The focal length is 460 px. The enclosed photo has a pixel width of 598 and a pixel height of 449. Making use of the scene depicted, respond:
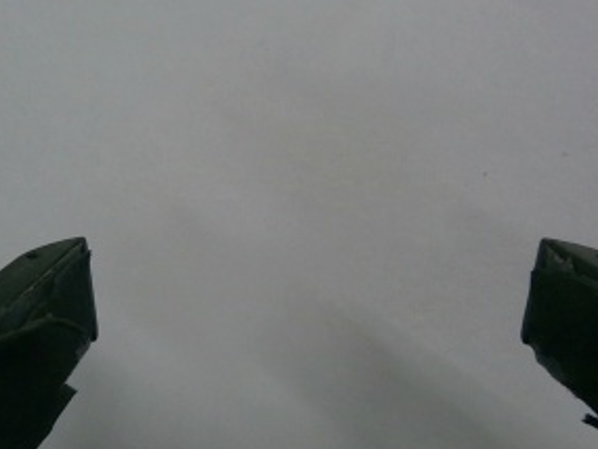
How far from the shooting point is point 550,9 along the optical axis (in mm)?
198

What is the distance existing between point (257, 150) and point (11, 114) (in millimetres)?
106

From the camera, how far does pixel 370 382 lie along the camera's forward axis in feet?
0.445

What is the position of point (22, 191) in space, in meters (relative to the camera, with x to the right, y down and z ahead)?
(-0.105, -0.012, 0.165)

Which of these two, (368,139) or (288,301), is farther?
(368,139)

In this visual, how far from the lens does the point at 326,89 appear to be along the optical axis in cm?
18.3

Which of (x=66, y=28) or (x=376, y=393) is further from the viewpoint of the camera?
(x=66, y=28)

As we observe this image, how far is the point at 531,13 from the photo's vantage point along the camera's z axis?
7.76 inches

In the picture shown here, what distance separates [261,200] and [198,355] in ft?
0.188

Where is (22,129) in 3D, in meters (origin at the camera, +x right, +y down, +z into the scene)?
(-0.113, -0.039, 0.178)

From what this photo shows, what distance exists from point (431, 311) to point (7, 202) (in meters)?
0.156

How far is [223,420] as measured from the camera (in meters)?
0.132

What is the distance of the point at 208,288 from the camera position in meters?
0.149

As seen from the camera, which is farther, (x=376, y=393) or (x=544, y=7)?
(x=544, y=7)

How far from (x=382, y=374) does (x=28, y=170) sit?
14.9 centimetres

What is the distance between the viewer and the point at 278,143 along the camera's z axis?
0.172 meters

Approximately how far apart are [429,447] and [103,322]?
0.347ft

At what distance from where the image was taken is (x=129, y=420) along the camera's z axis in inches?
5.18

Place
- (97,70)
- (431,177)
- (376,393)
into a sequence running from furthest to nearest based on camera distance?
(97,70)
(431,177)
(376,393)

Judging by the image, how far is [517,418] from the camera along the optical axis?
13.1cm

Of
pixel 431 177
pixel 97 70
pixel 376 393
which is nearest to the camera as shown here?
pixel 376 393

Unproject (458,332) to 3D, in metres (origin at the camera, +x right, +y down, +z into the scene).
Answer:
(0.048, 0.033, 0.142)

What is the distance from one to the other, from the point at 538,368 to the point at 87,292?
0.126 metres
